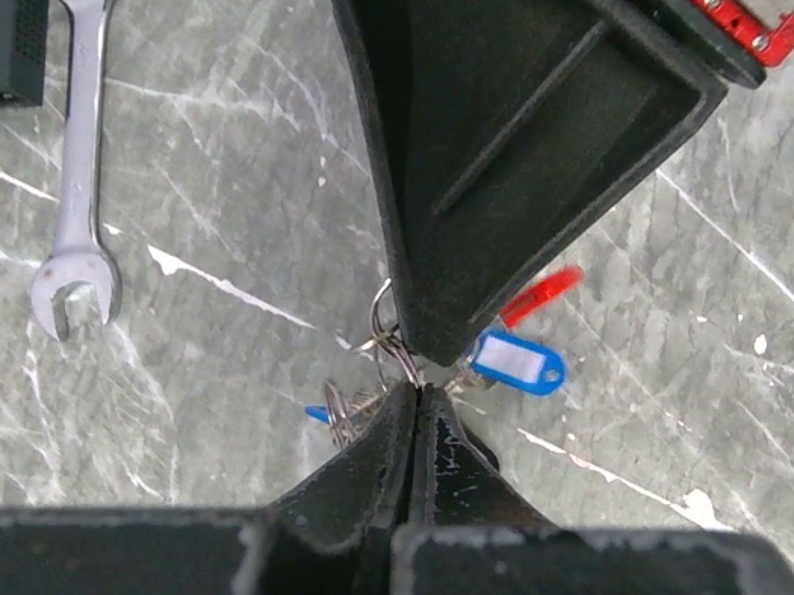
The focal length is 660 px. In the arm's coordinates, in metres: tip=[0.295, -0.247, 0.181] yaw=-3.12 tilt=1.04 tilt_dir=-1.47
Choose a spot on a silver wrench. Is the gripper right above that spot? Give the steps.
Silver wrench: pixel (80, 264)
Where the gripper would land: (483, 409)
Offset right in the image ≈ -0.208 m
Offset up in the image ≈ 0.073 m
Image right, in the arm's axes = (cos(yaw), sin(yaw)) = (cos(-3.12), sin(-3.12)) = (-1.000, -0.022)
Image up, in the arm's axes = (-sin(yaw), cos(yaw)) = (0.022, -1.000)
Move = offset right * image right + offset up * image up = -0.208 * (-1.000, -0.022) + 0.073 * (0.022, -1.000) = (0.210, -0.068) m
Target = tip + move = (0.295, -0.247) + (0.210, -0.068) = (0.505, -0.315) m
Distance to move = sqrt(0.210^2 + (-0.068)^2) = 0.221 m
Lined up (within 0.02 m)? 0.221 >= 0.02, so no
